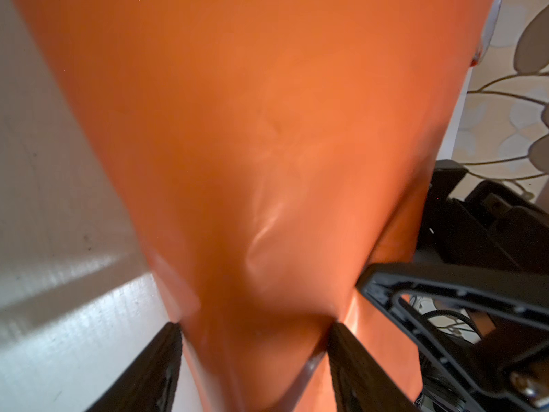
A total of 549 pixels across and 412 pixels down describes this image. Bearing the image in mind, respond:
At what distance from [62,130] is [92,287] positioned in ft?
0.201

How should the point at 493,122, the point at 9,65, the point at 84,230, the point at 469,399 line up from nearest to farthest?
the point at 9,65 → the point at 84,230 → the point at 469,399 → the point at 493,122

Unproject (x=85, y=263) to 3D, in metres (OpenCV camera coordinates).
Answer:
(-0.079, 0.022, 0.089)

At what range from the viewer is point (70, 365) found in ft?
0.308

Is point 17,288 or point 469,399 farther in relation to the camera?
point 469,399

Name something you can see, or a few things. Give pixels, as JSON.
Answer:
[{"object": "orange paper", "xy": [247, 143]}]

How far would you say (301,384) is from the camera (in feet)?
0.332

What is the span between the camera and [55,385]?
0.300ft

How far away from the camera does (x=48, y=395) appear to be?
0.091 metres

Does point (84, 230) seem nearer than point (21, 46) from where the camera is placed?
No

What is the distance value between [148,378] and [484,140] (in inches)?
27.34

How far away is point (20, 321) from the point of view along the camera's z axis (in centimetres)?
7.8

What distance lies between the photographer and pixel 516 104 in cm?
48.5

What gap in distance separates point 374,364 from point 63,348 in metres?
0.122

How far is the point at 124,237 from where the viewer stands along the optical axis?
0.320 feet

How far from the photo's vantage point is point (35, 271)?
7.9 cm

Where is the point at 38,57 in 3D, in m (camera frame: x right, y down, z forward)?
(-0.076, -0.044, 0.067)

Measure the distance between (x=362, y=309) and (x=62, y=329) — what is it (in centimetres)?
13.9
